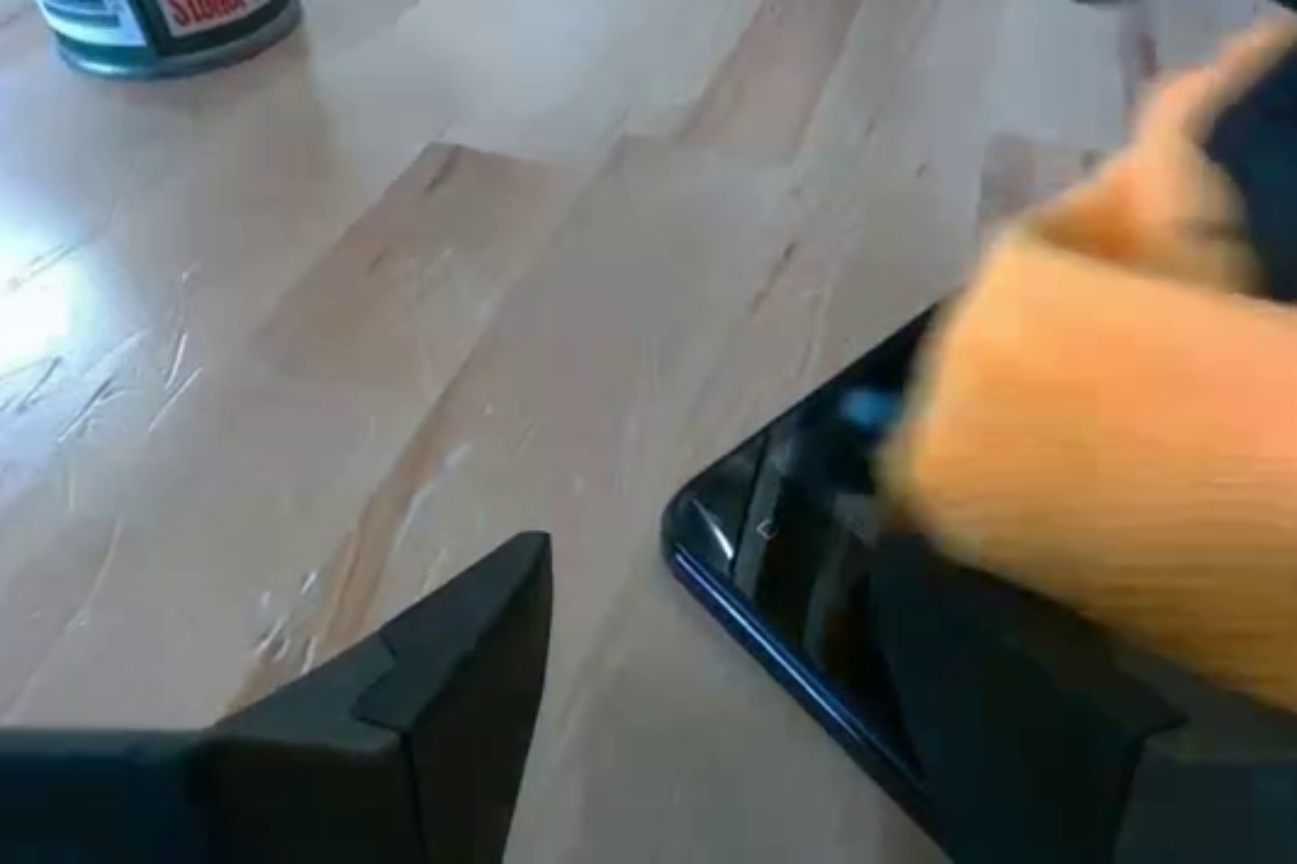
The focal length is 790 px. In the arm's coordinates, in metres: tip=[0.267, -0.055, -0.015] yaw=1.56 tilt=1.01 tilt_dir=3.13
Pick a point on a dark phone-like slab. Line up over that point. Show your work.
Dark phone-like slab: at (789, 573)
Spot straight below the gripper: (699, 638)
Error right in the image: about 0.016 m
Error up in the image: about 0.009 m
Image right, in the arm's axes = (cos(yaw), sin(yaw)) = (cos(1.56), sin(1.56)) = (0.011, 1.000)
Image up, in the arm's axes = (-sin(yaw), cos(yaw)) = (-1.000, 0.011)
Move = error right * image right + error up * image up = 0.016 * (0.011, 1.000) + 0.009 * (-1.000, 0.011) = (-0.009, 0.016) m
Goal = tip + move = (0.267, -0.055) + (-0.009, 0.016) = (0.258, -0.039) m
Distance to move = sqrt((-0.009)^2 + 0.016^2) = 0.018 m
Lined up to begin with (within 0.02 m)? 0.018 < 0.02, so yes
